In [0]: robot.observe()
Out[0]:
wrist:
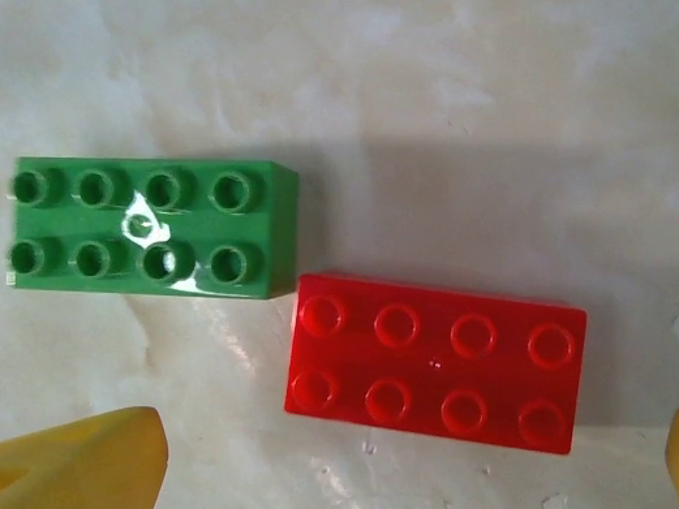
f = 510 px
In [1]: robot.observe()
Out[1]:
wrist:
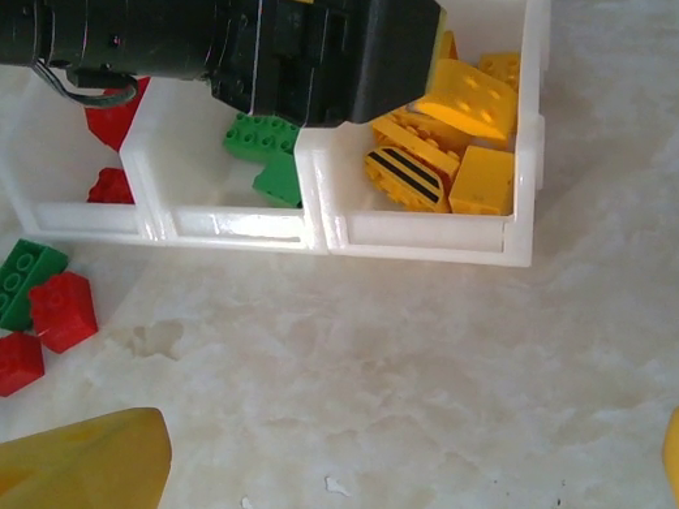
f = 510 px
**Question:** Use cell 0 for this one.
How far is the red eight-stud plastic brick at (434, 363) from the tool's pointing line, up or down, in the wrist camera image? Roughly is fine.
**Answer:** Shift 1mm up to line up.

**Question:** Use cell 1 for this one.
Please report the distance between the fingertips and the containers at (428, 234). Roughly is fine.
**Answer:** About 199mm straight-line.

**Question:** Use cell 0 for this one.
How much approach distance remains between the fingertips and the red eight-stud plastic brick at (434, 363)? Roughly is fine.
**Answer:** About 18mm.

